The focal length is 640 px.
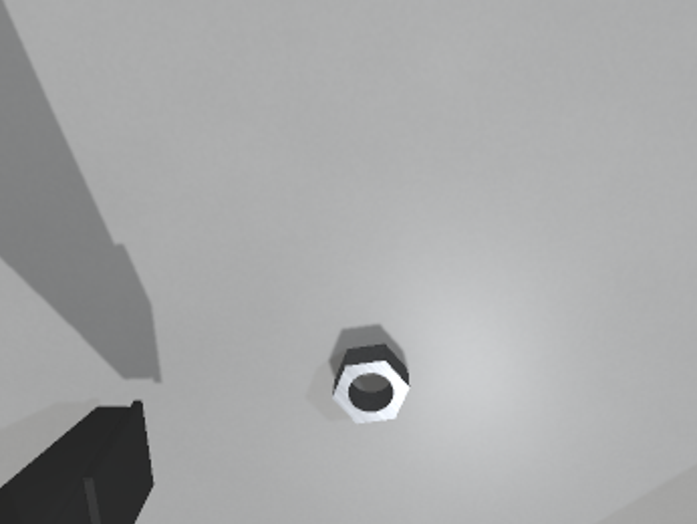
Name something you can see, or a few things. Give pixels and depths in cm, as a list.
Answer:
- nut [365, 400]: 9.5 cm

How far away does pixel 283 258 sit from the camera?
0.295ft

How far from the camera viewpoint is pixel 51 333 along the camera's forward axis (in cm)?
9.6

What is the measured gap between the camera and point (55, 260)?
9.1 centimetres

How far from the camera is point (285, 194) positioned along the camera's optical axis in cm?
8.6

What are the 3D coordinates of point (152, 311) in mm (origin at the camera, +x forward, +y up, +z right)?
(94, -7, -28)

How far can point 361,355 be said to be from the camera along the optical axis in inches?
3.61

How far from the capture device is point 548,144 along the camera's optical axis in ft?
0.269

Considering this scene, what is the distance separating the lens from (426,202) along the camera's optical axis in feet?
0.281

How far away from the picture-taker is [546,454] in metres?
0.100
